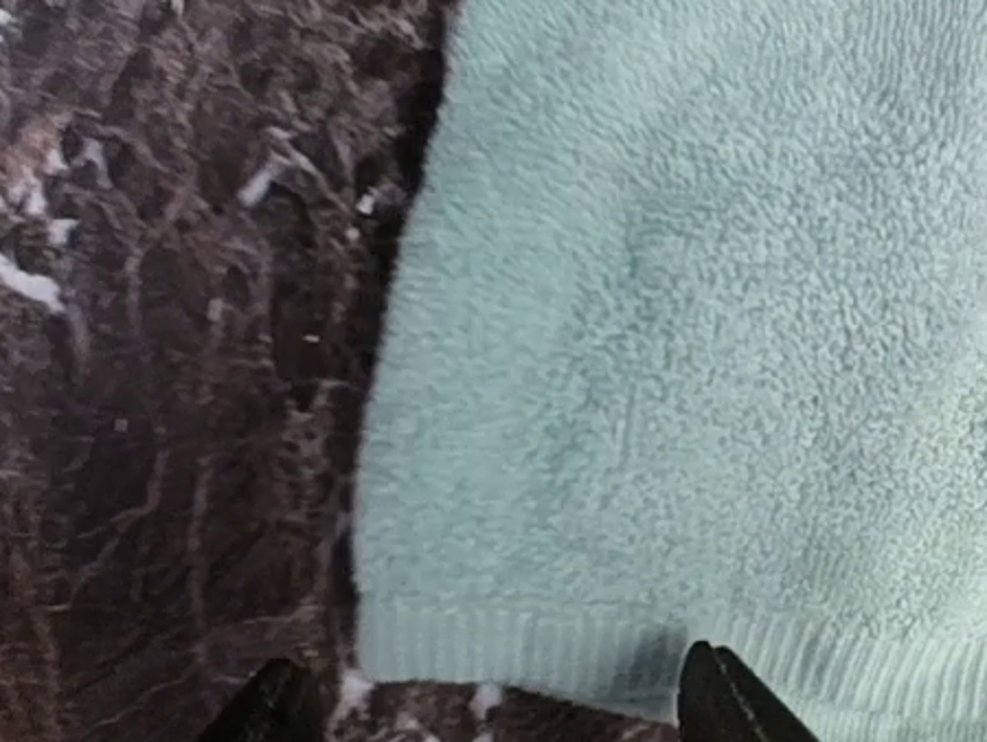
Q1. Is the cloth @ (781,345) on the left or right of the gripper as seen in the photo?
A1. right

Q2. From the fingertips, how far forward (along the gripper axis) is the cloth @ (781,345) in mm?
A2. 20 millimetres

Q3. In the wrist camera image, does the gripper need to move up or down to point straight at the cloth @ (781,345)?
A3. up

